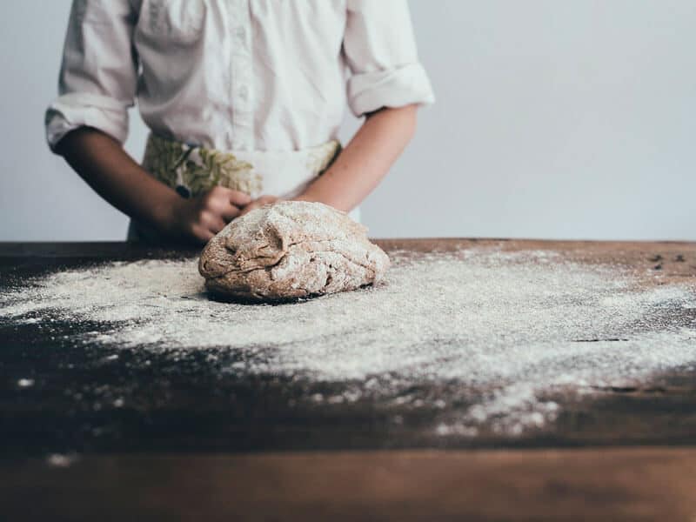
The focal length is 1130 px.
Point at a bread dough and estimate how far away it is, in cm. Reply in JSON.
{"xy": [291, 253], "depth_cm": 135.7}
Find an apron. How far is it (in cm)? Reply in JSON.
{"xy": [230, 172], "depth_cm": 176.5}
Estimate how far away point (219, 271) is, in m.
1.35
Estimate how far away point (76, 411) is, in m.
1.05
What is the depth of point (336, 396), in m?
1.08
